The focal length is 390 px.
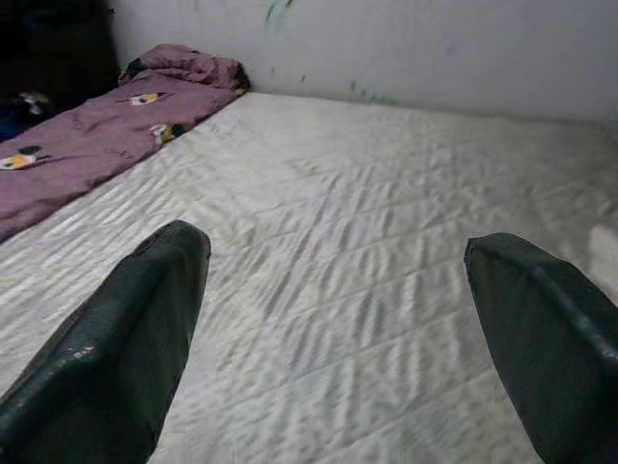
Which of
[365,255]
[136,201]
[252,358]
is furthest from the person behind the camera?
[136,201]

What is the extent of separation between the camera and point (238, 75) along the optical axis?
1.441 meters

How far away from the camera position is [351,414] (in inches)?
18.71

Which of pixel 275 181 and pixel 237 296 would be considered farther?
pixel 275 181

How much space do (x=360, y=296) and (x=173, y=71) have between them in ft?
4.161

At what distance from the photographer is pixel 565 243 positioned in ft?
2.506

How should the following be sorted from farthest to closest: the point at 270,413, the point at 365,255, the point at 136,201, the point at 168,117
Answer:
the point at 168,117 > the point at 136,201 > the point at 365,255 > the point at 270,413

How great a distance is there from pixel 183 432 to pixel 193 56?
4.504ft

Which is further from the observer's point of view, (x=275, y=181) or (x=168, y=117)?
(x=168, y=117)

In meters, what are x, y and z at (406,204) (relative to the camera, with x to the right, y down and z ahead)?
(0.213, -0.050, 0.865)

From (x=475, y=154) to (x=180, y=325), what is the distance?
113.1cm

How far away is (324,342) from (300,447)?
0.148 m

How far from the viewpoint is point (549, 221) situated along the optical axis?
2.693ft

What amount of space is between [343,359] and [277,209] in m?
0.394

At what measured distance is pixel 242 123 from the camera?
1255 millimetres

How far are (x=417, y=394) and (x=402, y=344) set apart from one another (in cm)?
7.7

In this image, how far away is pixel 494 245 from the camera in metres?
0.093

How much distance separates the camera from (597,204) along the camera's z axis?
0.881 metres

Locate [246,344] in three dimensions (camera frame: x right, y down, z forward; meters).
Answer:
(-0.088, 0.166, 0.558)

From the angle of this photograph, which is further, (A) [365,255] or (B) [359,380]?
(A) [365,255]

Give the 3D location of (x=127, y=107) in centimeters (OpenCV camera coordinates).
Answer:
(-59.6, -39.3, 129.4)

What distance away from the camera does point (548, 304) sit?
69 millimetres

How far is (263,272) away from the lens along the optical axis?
2.234ft
